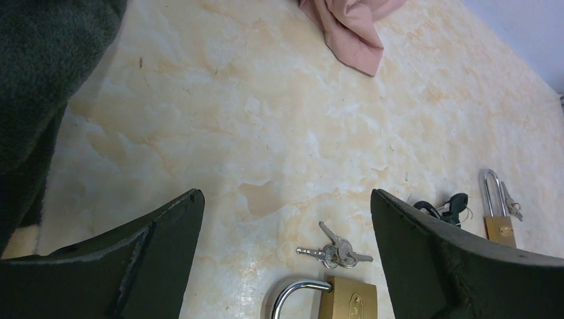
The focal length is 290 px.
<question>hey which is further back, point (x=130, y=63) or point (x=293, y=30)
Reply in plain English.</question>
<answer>Point (x=293, y=30).</answer>
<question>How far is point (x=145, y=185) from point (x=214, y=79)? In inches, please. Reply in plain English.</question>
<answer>Best guess: 3.9 in.</answer>
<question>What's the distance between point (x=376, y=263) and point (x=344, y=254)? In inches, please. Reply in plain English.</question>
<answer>Around 1.6 in, point to point.</answer>
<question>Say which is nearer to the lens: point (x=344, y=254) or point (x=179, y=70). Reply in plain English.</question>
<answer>Point (x=179, y=70) is closer to the camera.</answer>
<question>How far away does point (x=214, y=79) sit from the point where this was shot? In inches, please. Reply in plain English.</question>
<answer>9.2 in or so.</answer>
